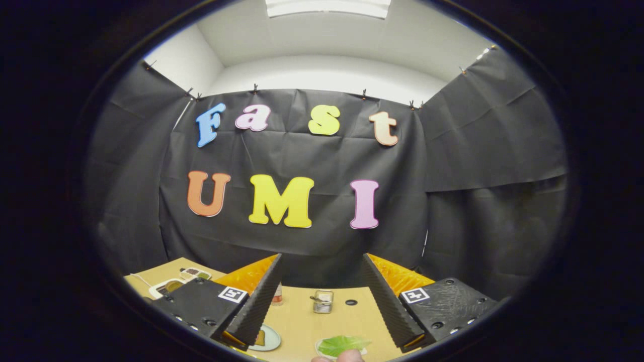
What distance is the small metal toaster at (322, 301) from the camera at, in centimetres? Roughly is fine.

The depth is 47 cm.

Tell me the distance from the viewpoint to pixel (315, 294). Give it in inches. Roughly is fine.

It's roughly 20 in from the lens.

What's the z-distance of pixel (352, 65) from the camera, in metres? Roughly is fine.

Depth: 1.07 m.

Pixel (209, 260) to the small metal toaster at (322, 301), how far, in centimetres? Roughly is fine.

approx 78 cm

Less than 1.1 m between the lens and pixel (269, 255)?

Yes.

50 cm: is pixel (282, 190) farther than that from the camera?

Yes.

